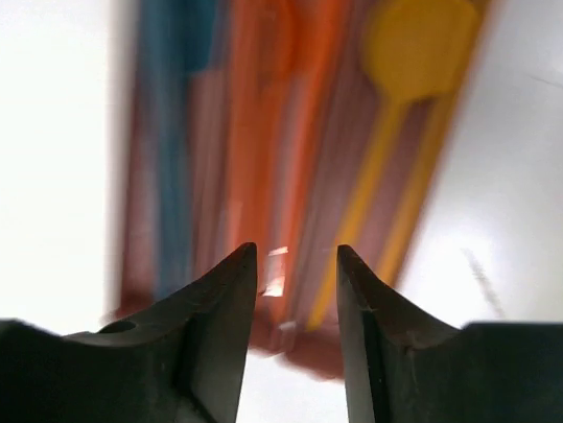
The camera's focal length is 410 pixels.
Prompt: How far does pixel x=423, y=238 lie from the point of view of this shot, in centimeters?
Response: ~19.6 cm

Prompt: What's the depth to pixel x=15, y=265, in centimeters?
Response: ~26.9 cm

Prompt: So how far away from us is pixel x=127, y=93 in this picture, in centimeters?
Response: ~19.9 cm

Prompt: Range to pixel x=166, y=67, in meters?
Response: ~0.175 m

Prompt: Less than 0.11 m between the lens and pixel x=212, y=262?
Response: No

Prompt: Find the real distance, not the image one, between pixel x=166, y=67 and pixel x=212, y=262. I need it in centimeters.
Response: ~9.9 cm

